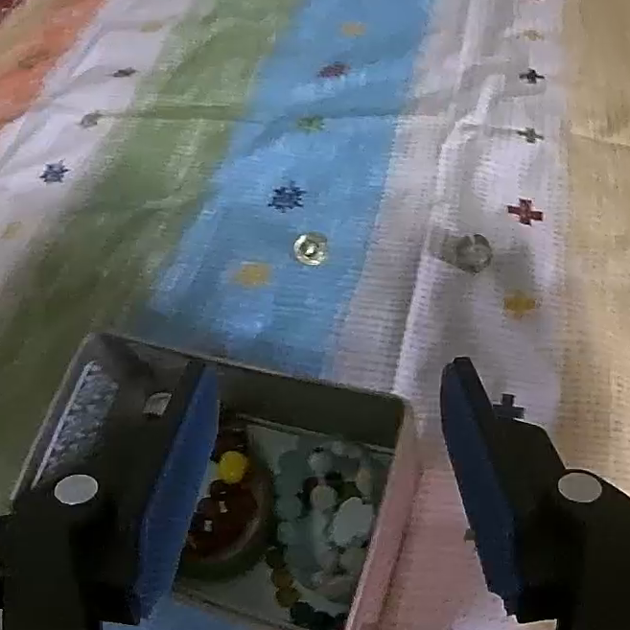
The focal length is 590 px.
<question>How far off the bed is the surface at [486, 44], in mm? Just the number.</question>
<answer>0</answer>
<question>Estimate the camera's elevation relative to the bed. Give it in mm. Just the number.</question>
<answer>256</answer>
